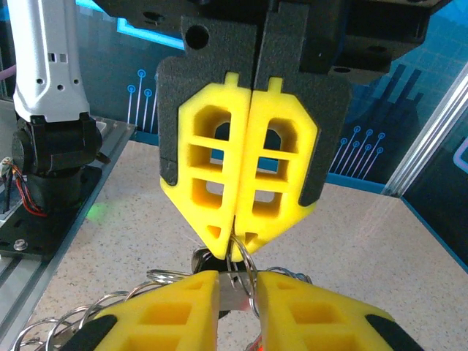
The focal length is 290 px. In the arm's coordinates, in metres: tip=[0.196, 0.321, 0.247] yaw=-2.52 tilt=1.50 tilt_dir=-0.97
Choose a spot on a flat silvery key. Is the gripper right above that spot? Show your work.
Flat silvery key: at (230, 294)
Where the gripper would land: below the image
Error right in the image ≈ 0.001 m
Error up in the image ≈ 0.007 m
Image right, in the arm's axes = (cos(yaw), sin(yaw)) = (cos(-2.52), sin(-2.52)) = (-0.813, -0.582)
Image up, in the arm's axes = (-sin(yaw), cos(yaw)) = (0.582, -0.813)
Move = error right × image right + error up × image up = 0.001 × (-0.813, -0.582) + 0.007 × (0.582, -0.813) = (0.003, -0.006) m
Goal = tip + move = (0.196, 0.321) + (0.003, -0.006) = (0.199, 0.315) m
Length of the move = √(0.003² + (-0.006)²) = 0.007 m
Lined up (within 0.02 m)? 0.007 < 0.02, so yes
